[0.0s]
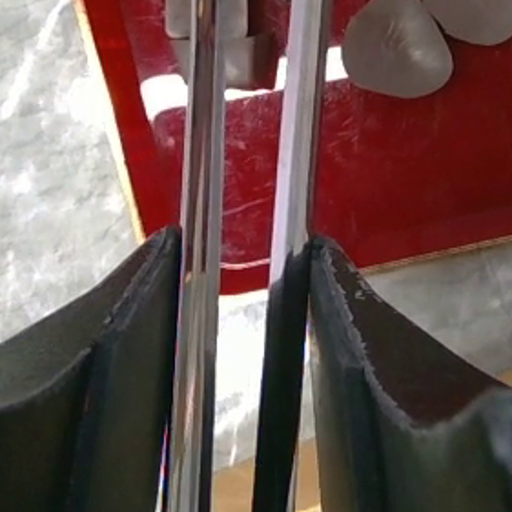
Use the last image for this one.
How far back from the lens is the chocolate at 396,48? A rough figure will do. 8 inches
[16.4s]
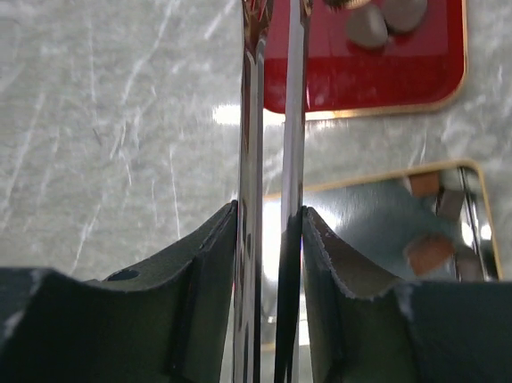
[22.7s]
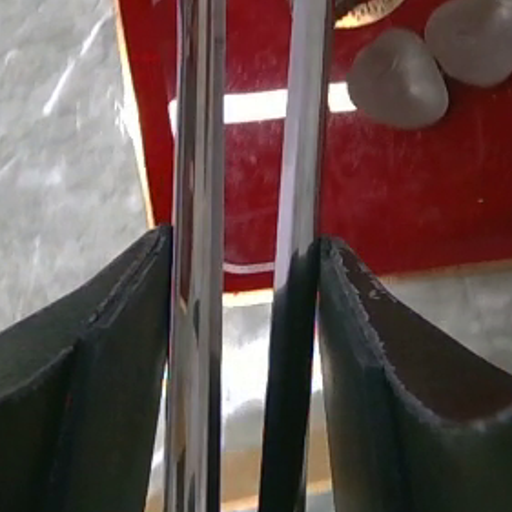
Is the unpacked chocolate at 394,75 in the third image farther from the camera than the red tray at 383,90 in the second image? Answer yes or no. no
